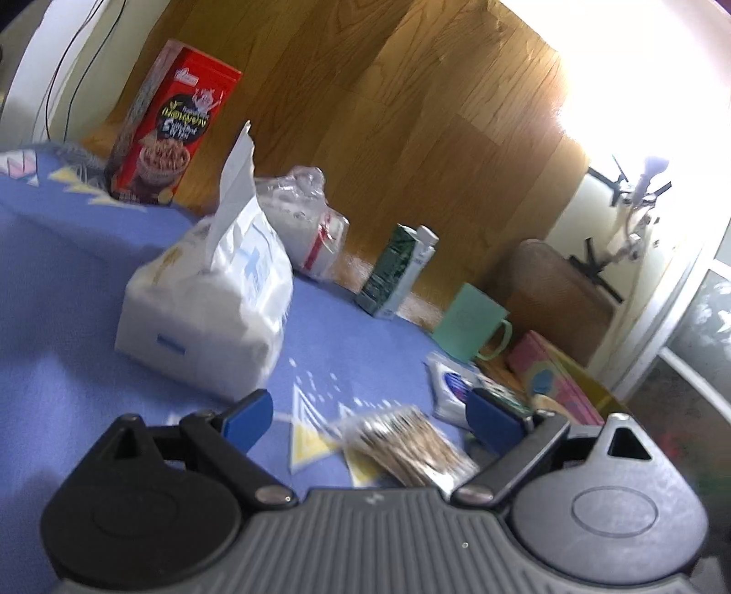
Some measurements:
Question: Is it the surface at (470, 87) or the surface at (201, 232) that's closer to the camera?
Answer: the surface at (201, 232)

Question: Is it the surface at (327, 399) or the surface at (615, 214) that's closer to the camera?
Answer: the surface at (327, 399)

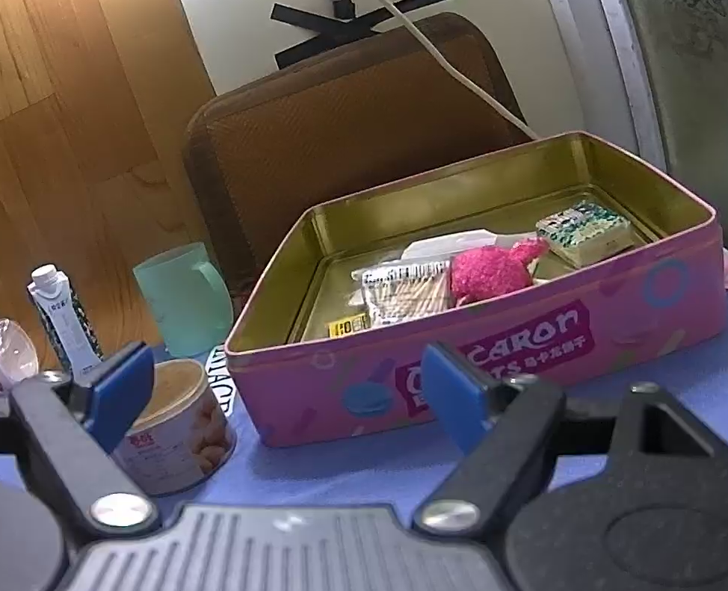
Question: Is it the surface at (351, 231) or the surface at (459, 576) that's closer to the camera?
Answer: the surface at (459, 576)

Question: Is it the surface at (359, 15) or the surface at (628, 373) that's closer to the camera?
Answer: the surface at (628, 373)

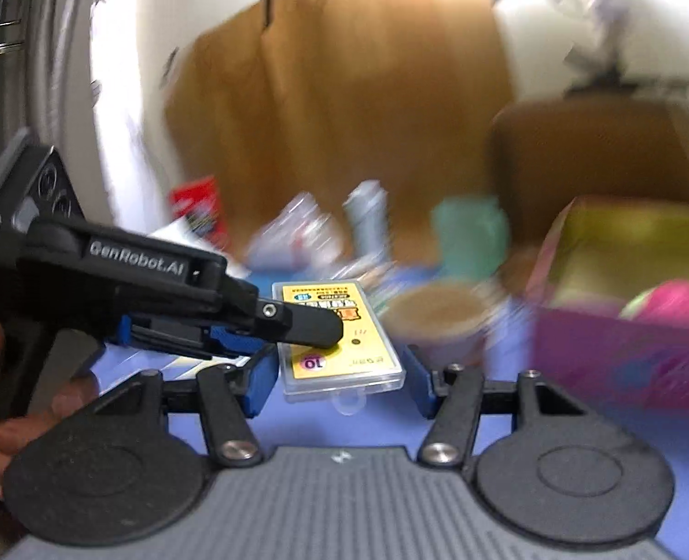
Question: Is it the surface at (194, 120) or the surface at (539, 518) that's closer to the camera?
Answer: the surface at (539, 518)

Question: Is it the surface at (489, 11) or the surface at (553, 340) that's closer to the camera?
Answer: the surface at (553, 340)

